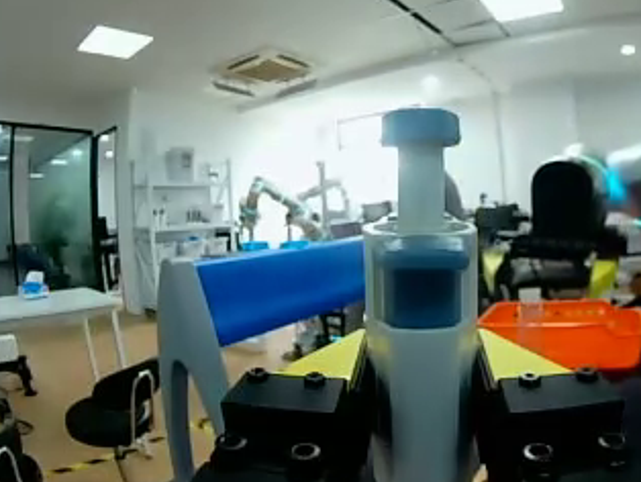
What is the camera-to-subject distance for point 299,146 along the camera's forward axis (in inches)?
251.88

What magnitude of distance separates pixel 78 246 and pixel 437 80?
5163 millimetres

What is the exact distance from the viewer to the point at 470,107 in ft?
17.252

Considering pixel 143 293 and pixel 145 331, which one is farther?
pixel 143 293

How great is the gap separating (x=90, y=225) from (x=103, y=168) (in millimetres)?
790

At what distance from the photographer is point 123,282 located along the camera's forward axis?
15.586 ft

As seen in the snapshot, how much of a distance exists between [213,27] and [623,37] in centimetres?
385.0

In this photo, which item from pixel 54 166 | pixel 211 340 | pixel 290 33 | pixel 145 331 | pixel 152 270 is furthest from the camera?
pixel 54 166

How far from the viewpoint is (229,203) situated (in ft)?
17.523

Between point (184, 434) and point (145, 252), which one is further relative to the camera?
point (145, 252)

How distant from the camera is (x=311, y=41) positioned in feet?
12.174

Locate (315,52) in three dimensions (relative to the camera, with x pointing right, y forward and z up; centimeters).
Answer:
(-10.2, 397.1, 182.5)

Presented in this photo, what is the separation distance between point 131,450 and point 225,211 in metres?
3.803

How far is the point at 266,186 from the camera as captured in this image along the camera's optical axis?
10.000 feet

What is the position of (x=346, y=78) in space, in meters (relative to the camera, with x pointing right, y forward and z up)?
(0.250, 4.648, 1.817)

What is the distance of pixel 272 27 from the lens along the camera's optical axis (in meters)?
3.361

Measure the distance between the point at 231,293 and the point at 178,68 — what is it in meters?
4.441

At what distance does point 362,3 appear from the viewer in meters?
2.950

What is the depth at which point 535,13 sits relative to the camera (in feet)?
9.582

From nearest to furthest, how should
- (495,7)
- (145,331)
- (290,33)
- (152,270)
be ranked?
(495,7) → (290,33) → (145,331) → (152,270)

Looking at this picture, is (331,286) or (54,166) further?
(54,166)

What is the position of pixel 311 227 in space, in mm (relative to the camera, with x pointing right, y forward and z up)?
(-66, 3151, 94)

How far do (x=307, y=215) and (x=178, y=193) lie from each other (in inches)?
94.08
